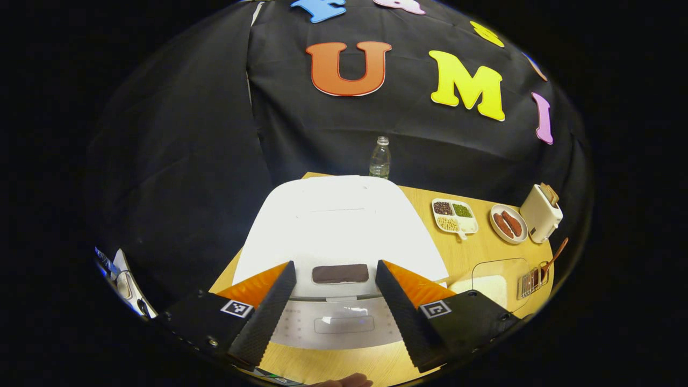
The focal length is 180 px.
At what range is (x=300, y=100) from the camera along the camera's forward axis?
0.570m

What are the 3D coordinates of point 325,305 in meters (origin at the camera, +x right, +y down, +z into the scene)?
(-0.016, 0.113, 0.125)

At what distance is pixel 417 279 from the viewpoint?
10.9 cm

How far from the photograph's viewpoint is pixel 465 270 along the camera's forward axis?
12.19 inches

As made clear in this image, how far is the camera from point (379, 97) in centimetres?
52.8

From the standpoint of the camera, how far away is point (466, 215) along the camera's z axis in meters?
0.461

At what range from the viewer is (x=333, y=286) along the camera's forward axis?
0.142 meters

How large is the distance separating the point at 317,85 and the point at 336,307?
0.730m

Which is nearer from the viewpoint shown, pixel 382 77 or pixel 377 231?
pixel 377 231

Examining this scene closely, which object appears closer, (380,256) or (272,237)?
(380,256)

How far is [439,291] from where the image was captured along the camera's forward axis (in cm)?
8.6

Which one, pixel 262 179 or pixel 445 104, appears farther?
pixel 262 179

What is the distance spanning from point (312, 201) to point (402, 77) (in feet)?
1.976

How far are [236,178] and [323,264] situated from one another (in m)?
0.683

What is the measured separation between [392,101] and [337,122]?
0.755 ft

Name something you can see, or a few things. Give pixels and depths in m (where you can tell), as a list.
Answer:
- clear-lidded container (492, 277)
- bench (478, 252): 0.345 m
- dark button (340, 273): 0.155 m

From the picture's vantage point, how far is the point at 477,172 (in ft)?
1.942

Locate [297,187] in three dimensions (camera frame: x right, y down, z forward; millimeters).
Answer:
(-84, -18, 304)
